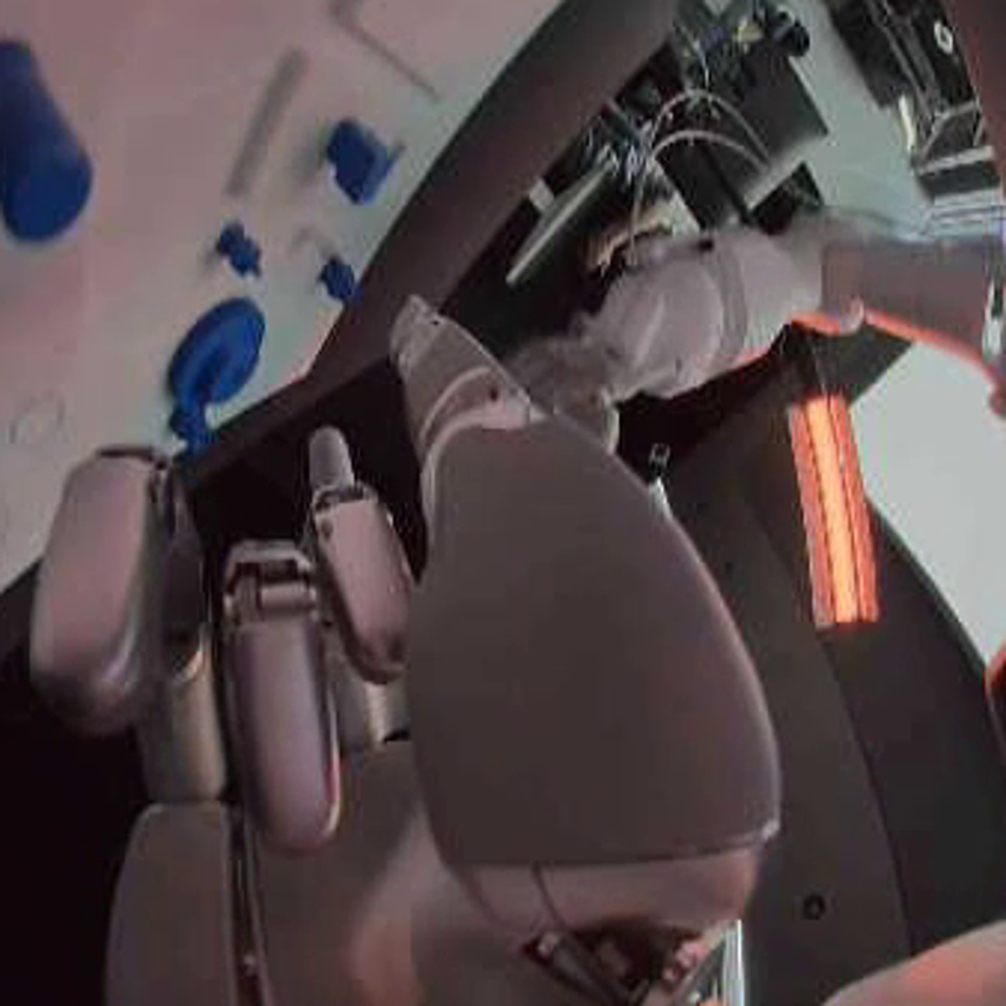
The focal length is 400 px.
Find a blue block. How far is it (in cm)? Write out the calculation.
Pixel: (355, 159)
Endpoints: (341, 188), (369, 132)
Size in the image = sqrt((369 - 341)^2 + (188 - 132)^2) = 63 px
Actual size ≈ 2.3 cm
Distance = focal length * actual size / size in the image = 400 * 2.3 / 63 = 14.6 cm
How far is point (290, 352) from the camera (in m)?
0.301
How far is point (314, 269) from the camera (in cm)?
23.3
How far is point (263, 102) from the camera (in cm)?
10.5
